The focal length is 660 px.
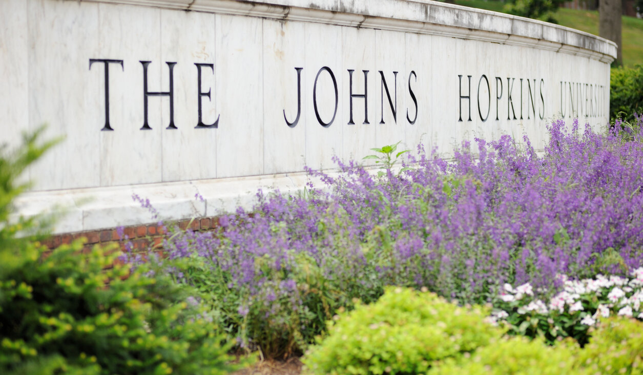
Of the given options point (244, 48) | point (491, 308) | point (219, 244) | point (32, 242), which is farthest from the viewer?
point (244, 48)

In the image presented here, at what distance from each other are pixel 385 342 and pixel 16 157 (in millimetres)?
1559

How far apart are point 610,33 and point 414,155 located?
17129mm

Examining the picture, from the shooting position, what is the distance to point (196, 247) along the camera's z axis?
4.15 m

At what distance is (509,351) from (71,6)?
3.22m

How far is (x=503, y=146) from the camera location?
573cm

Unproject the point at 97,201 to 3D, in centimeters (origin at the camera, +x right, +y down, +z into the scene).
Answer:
(-139, 9, 407)

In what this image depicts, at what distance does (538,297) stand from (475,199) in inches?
32.9

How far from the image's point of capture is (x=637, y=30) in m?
42.6

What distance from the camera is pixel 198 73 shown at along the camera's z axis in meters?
4.66

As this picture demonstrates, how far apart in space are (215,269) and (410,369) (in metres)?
1.61

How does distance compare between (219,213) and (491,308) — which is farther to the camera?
(219,213)

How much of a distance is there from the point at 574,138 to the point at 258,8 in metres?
3.64

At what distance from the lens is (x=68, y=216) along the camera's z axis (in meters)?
3.87

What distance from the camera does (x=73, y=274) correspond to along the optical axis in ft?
7.57

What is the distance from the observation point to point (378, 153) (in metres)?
5.93

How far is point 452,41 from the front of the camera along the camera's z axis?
22.2 ft

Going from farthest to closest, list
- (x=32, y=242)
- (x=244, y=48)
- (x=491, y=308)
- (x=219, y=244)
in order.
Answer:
(x=244, y=48), (x=219, y=244), (x=491, y=308), (x=32, y=242)

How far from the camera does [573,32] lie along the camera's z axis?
9.16 metres

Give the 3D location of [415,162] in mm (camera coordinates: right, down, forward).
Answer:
(794, -210, 5559)

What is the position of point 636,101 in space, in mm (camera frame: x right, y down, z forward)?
(5848, -1595, 12203)

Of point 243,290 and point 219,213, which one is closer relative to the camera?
point 243,290

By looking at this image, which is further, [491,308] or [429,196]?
[429,196]
